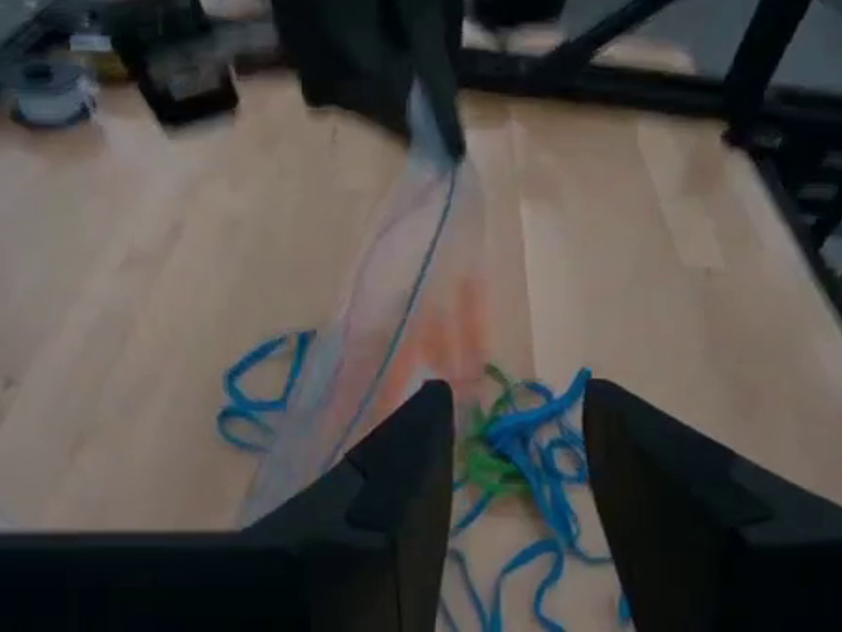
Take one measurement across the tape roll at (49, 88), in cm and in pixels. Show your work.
Actual size ≈ 6.3 cm
Edge pixels: (38, 59), (62, 126)
Size in pixels = √((62 − 38)² + (126 − 59)²) = 71 px
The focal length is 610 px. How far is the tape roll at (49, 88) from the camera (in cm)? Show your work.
Distance from the camera = focal length × actual size / size in pixels = 610 × 6.3 / 71 = 54.1 cm
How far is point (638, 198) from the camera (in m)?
0.547
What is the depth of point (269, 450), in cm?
33.3
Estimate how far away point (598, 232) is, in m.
0.507
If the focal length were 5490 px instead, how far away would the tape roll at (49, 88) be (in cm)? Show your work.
Distance from the camera = focal length × actual size / size in pixels = 5490 × 6.3 / 71 = 487.1 cm
